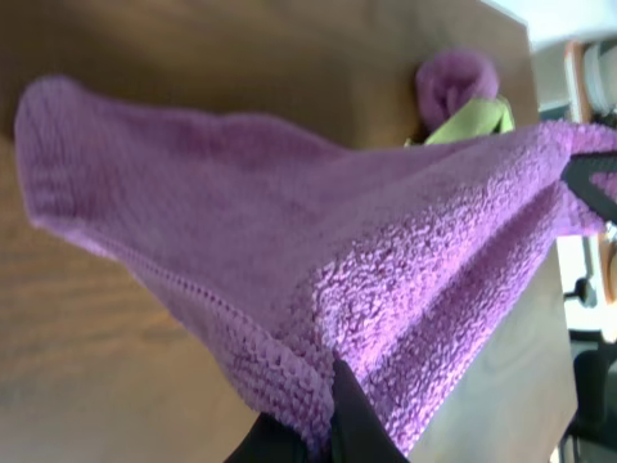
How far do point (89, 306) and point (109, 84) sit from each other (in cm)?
13.3

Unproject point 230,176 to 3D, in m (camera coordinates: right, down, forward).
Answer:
(-0.044, -0.031, 0.238)

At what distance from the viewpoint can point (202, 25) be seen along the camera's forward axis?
0.301 metres

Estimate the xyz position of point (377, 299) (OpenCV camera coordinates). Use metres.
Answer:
(0.019, 0.019, 0.117)

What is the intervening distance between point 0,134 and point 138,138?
0.066 metres

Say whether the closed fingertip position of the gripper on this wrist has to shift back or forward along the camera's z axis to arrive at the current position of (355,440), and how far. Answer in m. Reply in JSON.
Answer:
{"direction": "back", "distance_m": 0.036}

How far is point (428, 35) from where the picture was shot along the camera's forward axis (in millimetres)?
534

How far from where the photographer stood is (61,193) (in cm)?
20.9

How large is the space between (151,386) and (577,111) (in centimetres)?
116.8

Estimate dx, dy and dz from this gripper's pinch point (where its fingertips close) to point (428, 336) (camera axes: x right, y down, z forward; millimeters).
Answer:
(38, -1, 37)

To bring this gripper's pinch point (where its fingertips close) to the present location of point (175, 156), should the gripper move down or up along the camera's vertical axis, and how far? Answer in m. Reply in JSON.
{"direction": "up", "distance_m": 0.076}

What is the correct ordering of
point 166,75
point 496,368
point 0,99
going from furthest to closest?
point 496,368, point 166,75, point 0,99

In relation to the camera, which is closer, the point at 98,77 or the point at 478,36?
the point at 98,77

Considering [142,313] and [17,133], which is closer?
[17,133]

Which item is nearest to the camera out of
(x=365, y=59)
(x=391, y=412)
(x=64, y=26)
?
(x=391, y=412)

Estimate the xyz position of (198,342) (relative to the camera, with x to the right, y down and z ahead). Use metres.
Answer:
(-0.074, 0.075, 0.282)

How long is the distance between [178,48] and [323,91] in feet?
0.470

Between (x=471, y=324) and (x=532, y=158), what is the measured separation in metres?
0.103

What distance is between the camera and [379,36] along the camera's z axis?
1.498 feet

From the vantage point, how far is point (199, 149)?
24.5 centimetres

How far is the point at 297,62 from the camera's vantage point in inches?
14.37

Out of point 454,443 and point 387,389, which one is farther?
point 454,443

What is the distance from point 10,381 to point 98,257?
7.4 centimetres

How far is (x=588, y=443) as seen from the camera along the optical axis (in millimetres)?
1488

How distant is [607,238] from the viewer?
107.1 centimetres

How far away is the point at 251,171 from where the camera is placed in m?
0.246

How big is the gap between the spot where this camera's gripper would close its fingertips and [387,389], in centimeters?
3.6
